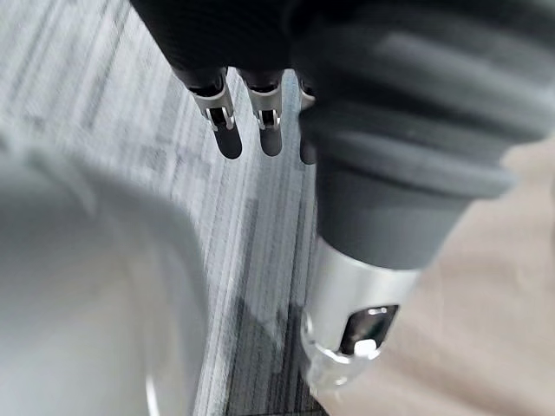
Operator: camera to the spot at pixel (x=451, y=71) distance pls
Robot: 1.8 in
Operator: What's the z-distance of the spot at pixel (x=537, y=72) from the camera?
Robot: 1.8 in
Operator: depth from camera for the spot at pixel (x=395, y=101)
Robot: 2.0 in
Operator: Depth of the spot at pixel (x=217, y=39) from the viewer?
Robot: 2.9 in
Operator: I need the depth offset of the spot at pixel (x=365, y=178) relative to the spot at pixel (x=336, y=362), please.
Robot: -1.0 in
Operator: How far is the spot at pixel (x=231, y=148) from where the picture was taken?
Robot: 7.6 in
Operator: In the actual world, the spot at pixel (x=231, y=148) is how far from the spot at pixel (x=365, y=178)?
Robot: 6.0 in
